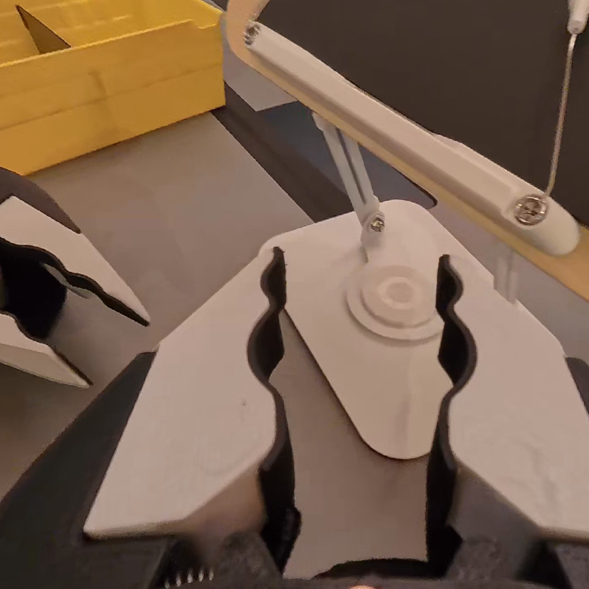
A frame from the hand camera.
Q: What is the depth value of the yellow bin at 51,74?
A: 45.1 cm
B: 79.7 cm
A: A: 45.1 cm
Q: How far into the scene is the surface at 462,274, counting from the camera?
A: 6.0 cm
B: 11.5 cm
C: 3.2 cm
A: B: 11.5 cm
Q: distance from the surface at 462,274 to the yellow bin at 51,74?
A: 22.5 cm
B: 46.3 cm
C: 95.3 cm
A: B: 46.3 cm
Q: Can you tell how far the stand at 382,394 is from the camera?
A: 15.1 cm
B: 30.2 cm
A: B: 30.2 cm
